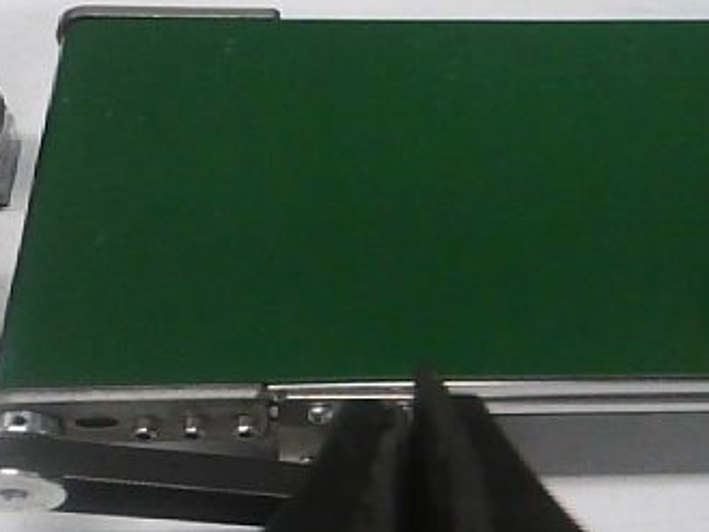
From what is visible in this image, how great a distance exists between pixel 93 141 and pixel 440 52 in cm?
12.6

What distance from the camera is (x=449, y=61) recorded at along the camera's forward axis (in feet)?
1.252

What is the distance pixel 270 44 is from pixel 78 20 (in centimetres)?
7.0

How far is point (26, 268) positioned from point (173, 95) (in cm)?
8.1

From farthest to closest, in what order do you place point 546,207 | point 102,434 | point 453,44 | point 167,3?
1. point 167,3
2. point 453,44
3. point 546,207
4. point 102,434

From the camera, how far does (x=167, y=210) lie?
343 millimetres

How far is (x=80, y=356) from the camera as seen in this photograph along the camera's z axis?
1.025 ft

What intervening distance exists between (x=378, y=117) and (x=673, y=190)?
0.339 feet

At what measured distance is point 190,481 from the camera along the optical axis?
0.306m

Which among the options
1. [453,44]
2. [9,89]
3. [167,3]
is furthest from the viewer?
[167,3]

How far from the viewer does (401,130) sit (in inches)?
14.32

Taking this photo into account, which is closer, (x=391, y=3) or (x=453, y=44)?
(x=453, y=44)

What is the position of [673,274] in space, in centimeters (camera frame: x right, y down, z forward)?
(10.1, 0.3, 33.1)

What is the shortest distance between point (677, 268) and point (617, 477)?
0.083 meters

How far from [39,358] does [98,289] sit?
0.089 ft

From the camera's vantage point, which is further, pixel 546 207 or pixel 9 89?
pixel 9 89

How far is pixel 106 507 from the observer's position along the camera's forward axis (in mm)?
312

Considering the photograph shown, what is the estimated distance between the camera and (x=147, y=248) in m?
0.335

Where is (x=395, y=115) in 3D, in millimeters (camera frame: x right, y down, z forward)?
(14, -53, 367)

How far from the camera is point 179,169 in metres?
0.353

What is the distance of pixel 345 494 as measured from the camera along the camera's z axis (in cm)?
8.9

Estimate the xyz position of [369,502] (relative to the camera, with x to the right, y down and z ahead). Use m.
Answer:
(0.001, 0.019, 0.088)

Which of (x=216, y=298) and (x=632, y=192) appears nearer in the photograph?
(x=216, y=298)
